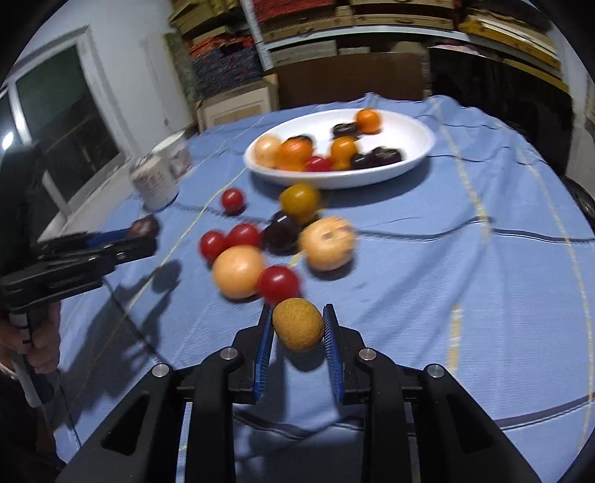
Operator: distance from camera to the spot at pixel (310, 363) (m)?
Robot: 0.129 m
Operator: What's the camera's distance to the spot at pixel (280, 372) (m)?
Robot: 0.130 m
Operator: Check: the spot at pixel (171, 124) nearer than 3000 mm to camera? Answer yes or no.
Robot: Yes
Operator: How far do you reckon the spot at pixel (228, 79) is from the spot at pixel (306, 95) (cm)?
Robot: 61.9 cm
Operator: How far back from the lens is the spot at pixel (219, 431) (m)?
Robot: 0.043 m
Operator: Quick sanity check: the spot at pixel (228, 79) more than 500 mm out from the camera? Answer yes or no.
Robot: Yes
